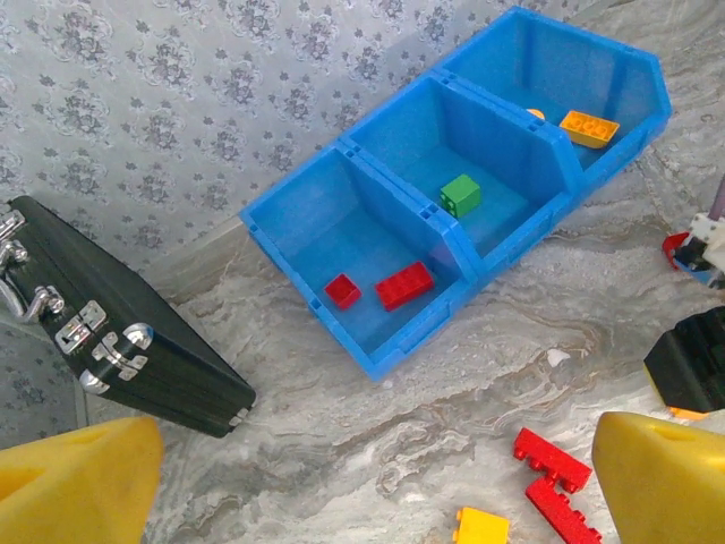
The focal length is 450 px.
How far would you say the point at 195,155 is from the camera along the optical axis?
1.992ft

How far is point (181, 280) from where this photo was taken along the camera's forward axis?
651mm

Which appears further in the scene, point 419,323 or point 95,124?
point 95,124

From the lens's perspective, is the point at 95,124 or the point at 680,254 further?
the point at 95,124

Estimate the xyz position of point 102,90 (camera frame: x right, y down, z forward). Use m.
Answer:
(-0.302, -0.208, 0.500)

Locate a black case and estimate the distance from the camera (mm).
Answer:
(125,317), 353 mm

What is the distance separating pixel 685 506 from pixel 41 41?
1.969ft

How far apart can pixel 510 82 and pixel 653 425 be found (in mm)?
665

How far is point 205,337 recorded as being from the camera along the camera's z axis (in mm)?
586

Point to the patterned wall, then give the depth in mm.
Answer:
(170, 91), 535 mm

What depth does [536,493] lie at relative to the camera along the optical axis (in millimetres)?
376

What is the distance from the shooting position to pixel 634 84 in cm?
50.8

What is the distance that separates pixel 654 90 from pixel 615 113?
0.200ft

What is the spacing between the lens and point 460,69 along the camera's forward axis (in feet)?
1.907

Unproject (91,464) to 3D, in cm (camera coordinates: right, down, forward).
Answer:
(-4.6, 3.2, 7.3)

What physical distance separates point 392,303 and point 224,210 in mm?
335

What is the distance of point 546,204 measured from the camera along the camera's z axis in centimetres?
48.8

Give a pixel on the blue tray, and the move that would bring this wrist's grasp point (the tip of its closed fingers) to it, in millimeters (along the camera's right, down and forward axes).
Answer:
[414,328], offset (46, 21, 363)

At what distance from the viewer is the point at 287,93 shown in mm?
605

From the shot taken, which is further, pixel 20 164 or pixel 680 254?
pixel 20 164
